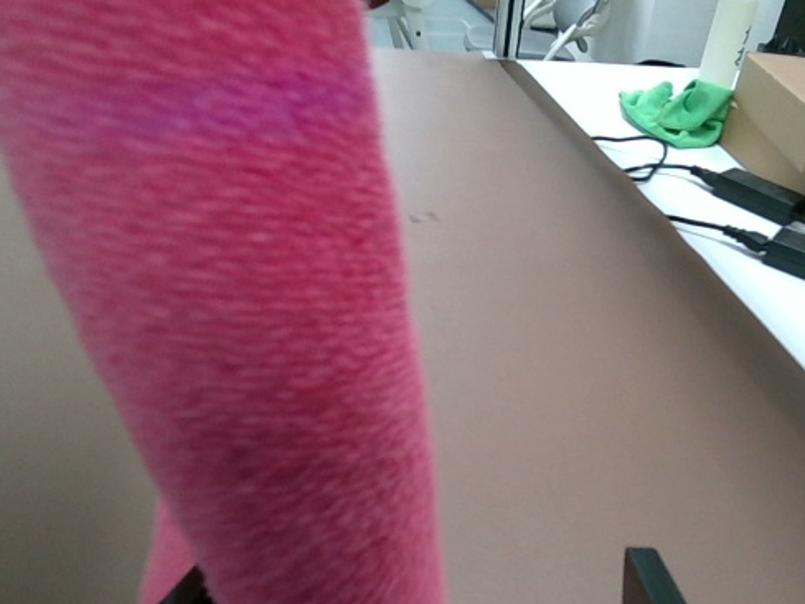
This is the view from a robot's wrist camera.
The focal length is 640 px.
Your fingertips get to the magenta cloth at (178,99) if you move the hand 3 centimeters to the left, 10 centimeters up and 7 centimeters back.
